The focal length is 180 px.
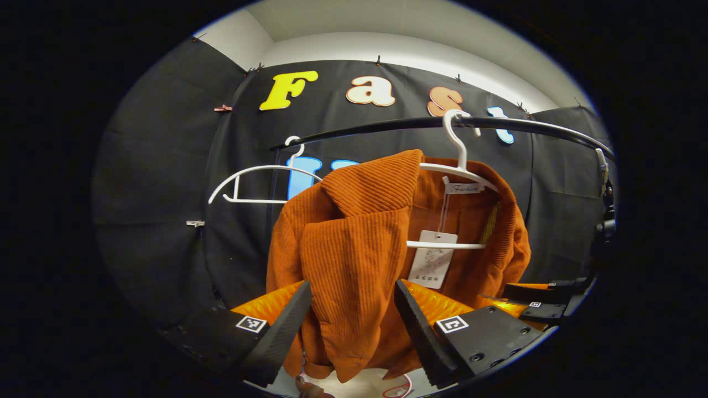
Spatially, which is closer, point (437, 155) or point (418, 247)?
point (418, 247)

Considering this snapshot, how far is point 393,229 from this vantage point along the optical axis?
0.151 meters

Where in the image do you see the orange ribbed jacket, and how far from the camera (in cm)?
(354, 242), 15.4 cm

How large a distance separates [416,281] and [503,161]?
34.21 inches

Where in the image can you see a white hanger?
(462,166)

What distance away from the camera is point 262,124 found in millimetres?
759

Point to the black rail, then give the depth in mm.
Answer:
(387,124), 245 mm

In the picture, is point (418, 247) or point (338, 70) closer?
point (418, 247)

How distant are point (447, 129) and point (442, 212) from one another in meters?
0.118

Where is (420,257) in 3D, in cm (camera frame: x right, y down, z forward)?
(8.2, 7.9, 20.0)

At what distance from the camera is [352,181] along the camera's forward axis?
16.8 centimetres

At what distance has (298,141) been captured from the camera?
41.1cm

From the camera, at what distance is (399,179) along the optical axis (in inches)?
6.28

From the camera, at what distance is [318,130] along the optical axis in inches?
29.33

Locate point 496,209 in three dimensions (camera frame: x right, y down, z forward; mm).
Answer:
(187, 11, 177)

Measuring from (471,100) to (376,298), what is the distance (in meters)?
1.087

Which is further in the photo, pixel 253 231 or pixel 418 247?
pixel 253 231

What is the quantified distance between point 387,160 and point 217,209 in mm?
1027

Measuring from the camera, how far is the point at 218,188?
288 millimetres

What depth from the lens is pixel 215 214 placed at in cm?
79.2
